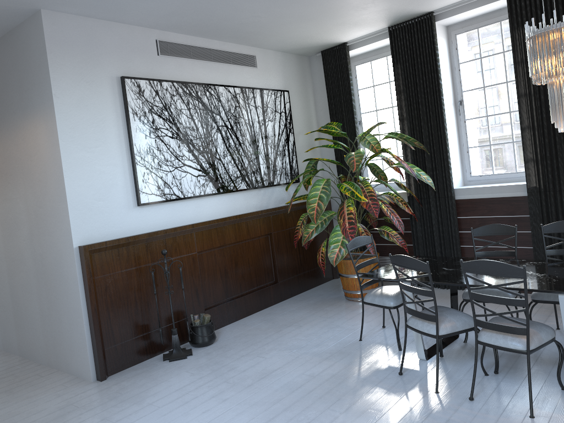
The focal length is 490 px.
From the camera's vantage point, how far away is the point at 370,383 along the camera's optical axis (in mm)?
3653

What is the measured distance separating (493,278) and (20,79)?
4481mm

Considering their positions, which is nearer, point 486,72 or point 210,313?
point 210,313

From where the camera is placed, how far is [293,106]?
6842mm

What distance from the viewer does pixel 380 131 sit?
6.91 meters

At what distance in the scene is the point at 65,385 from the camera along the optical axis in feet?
14.2

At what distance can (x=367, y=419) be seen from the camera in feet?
10.3

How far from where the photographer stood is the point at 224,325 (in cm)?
553

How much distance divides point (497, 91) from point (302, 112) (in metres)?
2.57

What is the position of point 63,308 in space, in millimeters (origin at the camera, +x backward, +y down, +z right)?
(-4547, 1083, -2035)

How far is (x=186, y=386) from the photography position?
4.00 m

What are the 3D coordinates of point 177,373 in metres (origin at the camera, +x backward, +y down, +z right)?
(-4.31, 1.60, -0.92)

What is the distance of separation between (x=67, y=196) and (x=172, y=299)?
59.2 inches

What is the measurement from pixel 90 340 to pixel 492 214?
440 centimetres

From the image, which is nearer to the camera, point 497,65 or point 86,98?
point 86,98

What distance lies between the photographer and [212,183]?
18.2 ft

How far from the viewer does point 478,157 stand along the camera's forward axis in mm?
5946

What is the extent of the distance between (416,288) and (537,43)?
1.83m

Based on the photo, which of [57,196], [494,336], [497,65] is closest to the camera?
[494,336]

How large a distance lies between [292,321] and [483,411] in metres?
2.60

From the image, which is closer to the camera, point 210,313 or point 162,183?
point 162,183

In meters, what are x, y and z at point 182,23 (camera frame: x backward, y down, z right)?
(-5.05, -1.75, -1.03)

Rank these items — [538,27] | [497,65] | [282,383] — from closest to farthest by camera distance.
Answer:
[282,383], [538,27], [497,65]
